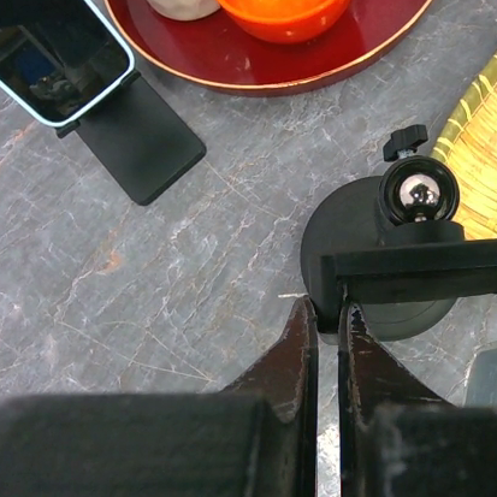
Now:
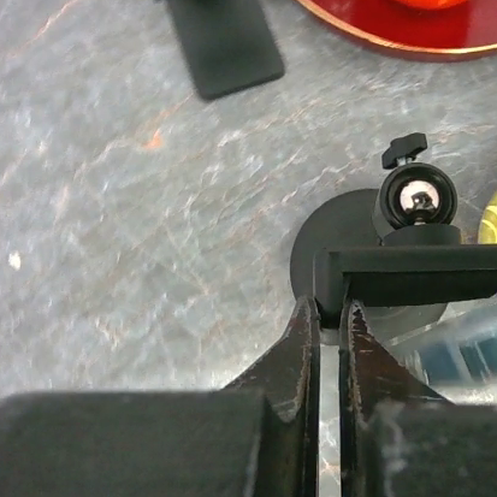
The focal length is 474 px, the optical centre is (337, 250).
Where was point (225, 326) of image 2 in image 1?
hidden
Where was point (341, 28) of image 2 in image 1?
[242, 88]
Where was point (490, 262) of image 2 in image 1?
moved
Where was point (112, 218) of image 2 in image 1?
[101, 345]
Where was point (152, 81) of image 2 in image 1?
[92, 206]
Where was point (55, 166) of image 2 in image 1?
[34, 319]
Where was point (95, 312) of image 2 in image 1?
hidden
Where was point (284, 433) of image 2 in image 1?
on the gripper
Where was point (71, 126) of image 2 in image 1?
[36, 277]
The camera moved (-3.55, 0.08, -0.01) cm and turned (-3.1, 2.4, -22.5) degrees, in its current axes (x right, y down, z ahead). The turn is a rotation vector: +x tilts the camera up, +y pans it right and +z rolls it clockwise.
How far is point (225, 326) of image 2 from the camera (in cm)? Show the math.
In image 1: hidden, so can't triangulate
Depth by eye ≈ 32.1 cm
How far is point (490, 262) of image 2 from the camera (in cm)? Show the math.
In image 1: it moved, so can't triangulate
Depth by eye ≈ 14.3 cm
